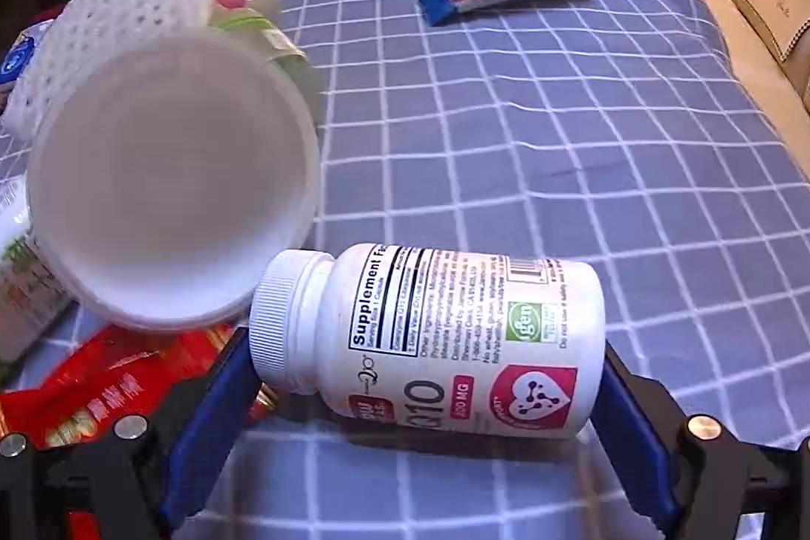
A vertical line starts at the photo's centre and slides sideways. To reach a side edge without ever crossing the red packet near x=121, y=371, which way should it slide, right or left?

Right.

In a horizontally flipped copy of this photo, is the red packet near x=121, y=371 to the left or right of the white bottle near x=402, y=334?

Right.

